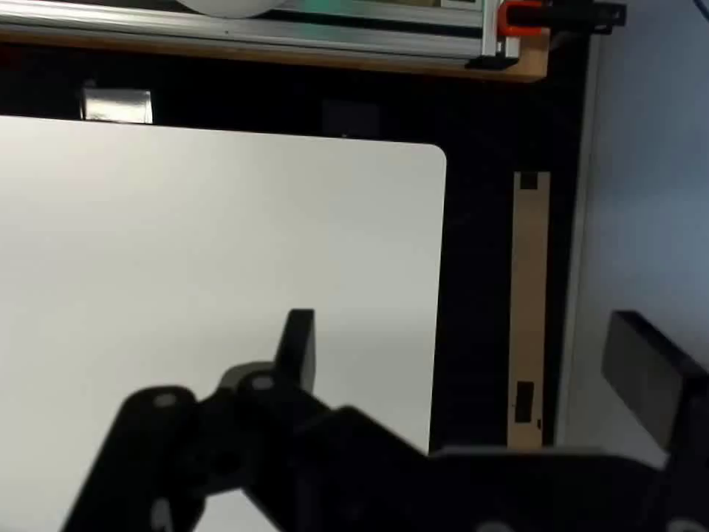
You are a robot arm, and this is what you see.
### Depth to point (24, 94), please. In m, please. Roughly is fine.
about 1.18 m

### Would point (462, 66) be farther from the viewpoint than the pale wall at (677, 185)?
no

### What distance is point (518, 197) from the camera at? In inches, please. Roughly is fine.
about 57 in

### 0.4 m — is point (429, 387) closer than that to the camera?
no

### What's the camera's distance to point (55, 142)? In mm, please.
about 510 mm

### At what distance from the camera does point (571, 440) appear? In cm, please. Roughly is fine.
about 149 cm

